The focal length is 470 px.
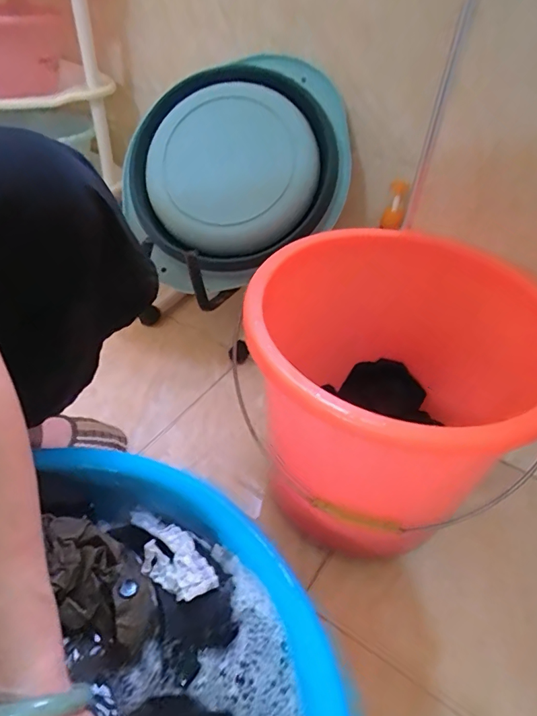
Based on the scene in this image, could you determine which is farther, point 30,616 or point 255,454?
point 255,454

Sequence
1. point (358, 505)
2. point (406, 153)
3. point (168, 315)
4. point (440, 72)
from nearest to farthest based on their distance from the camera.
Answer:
point (358, 505), point (440, 72), point (406, 153), point (168, 315)

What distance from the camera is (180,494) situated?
451 millimetres

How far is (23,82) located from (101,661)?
3.500 feet

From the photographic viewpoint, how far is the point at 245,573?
414 millimetres

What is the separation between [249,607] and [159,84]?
38.70 inches

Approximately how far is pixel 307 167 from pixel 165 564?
0.59m

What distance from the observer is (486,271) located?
1.708 ft

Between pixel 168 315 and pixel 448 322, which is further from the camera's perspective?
pixel 168 315

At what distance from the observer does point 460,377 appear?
60.2cm

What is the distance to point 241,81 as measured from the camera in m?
0.77

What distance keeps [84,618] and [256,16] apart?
2.913 ft

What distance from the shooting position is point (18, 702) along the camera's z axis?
0.28 metres

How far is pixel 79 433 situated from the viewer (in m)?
0.66

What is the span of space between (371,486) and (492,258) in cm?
30.0

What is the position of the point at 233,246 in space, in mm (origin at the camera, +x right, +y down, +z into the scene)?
(-54, -175, 740)

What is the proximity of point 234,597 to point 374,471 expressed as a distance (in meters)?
0.16

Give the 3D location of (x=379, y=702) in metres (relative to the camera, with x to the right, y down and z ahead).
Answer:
(0.113, 0.350, 0.480)

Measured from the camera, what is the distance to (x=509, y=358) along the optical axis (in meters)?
0.54

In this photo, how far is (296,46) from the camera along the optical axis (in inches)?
30.15

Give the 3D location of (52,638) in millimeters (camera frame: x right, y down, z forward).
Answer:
(-138, 180, 302)

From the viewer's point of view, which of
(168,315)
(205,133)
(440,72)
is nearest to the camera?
(440,72)
